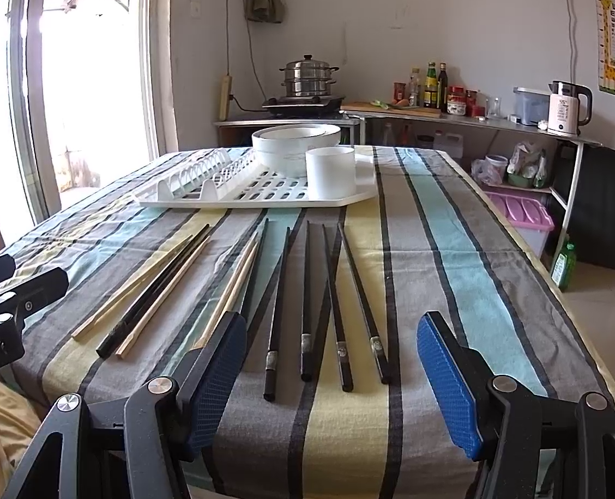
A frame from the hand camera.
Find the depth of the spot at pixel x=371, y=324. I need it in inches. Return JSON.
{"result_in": 9.5}
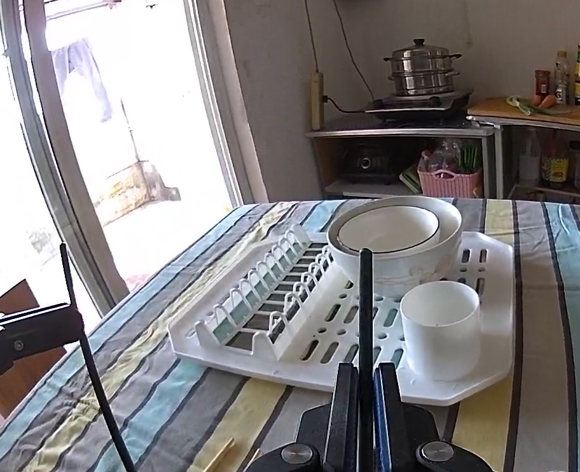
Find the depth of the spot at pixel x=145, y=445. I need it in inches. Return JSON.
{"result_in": 12.8}
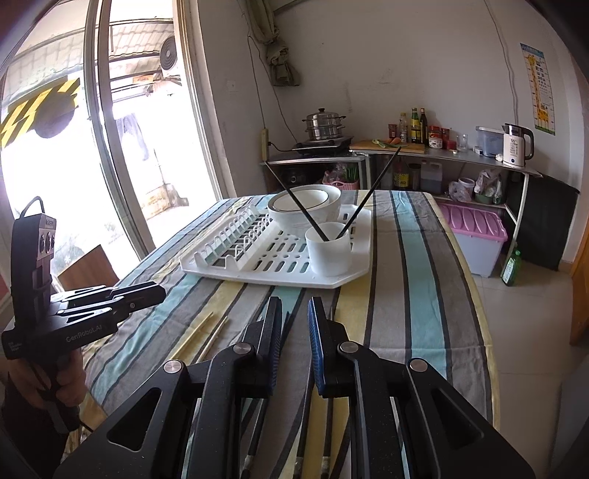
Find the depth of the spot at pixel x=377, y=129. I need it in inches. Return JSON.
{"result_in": 55.6}
